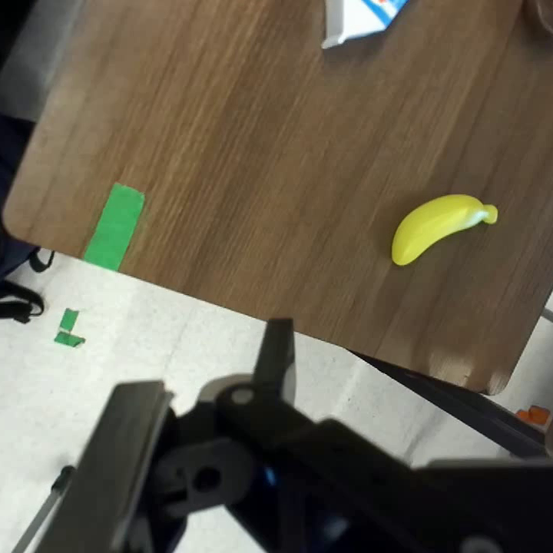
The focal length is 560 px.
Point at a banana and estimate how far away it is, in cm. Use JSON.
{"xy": [438, 226], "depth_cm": 47.4}
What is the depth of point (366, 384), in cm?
142.2
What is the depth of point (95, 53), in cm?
36.6
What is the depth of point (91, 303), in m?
1.12
